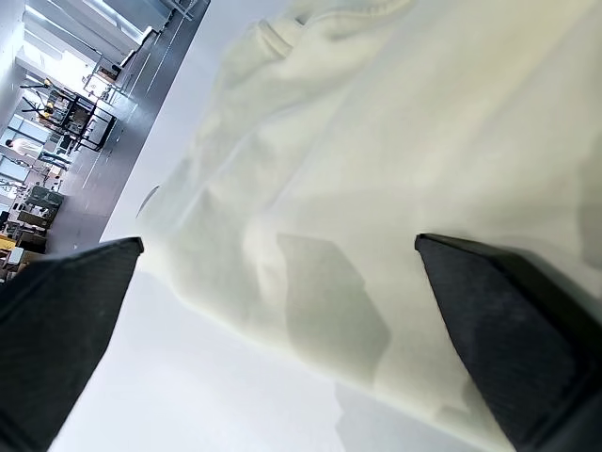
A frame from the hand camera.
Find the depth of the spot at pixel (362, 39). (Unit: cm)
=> Roughly 16.5 cm.
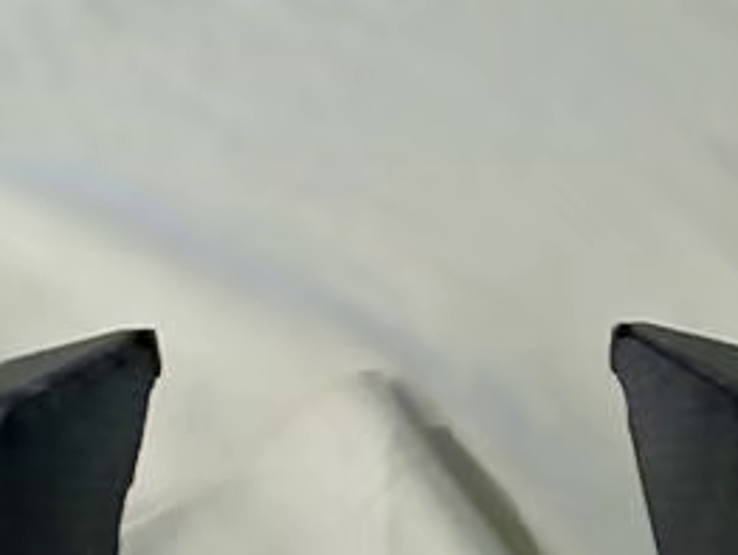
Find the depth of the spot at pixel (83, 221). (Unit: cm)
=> Roughly 21.8 cm.
